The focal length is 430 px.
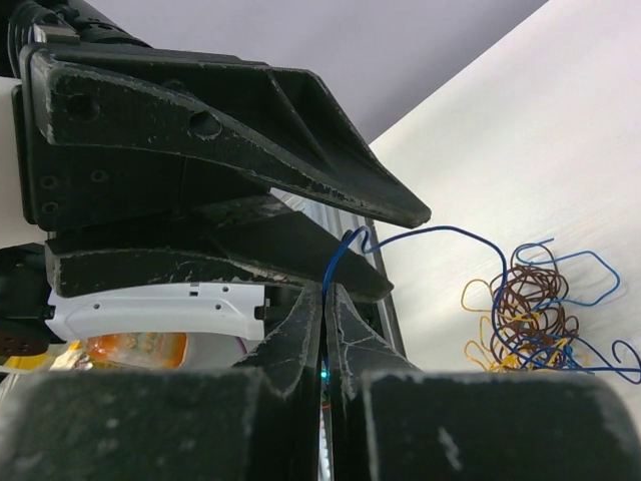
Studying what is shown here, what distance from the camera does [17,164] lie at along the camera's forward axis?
13.9 cm

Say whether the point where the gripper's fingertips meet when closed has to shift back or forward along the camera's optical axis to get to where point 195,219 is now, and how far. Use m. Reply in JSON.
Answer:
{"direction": "forward", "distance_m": 0.022}

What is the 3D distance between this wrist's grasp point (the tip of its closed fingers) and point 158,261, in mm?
61

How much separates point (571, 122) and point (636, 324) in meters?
0.207

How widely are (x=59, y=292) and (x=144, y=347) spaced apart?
0.421m

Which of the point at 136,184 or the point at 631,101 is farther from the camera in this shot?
the point at 631,101

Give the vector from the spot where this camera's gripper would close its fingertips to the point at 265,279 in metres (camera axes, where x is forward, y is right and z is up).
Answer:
(0.016, -0.022, 0.003)

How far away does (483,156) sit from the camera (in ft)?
1.592

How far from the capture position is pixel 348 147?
6.53 inches

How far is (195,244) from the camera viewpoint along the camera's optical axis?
0.529 feet

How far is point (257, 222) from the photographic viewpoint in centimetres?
18.2

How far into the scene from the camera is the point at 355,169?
155 millimetres

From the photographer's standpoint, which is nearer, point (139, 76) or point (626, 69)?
point (139, 76)

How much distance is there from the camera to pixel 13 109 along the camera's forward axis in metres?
0.131

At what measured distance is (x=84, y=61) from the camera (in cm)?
12.0

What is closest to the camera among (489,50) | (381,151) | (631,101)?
(631,101)

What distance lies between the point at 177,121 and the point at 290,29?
1.565 feet

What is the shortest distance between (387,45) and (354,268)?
0.489 m

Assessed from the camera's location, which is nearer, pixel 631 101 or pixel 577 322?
pixel 577 322

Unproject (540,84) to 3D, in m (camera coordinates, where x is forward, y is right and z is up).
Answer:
(0.466, 0.240, 0.170)

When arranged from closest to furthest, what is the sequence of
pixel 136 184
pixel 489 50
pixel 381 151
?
pixel 136 184 < pixel 489 50 < pixel 381 151

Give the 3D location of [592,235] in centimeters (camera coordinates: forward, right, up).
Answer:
(36.8, 23.6, 0.4)

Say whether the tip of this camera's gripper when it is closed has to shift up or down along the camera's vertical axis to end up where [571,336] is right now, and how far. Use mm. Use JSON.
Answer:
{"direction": "down", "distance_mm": 62}

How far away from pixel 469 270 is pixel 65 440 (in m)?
0.448

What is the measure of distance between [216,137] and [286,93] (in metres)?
0.047

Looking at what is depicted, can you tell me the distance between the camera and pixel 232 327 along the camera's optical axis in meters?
0.412

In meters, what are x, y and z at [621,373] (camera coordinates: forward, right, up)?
(0.317, 0.225, -0.099)
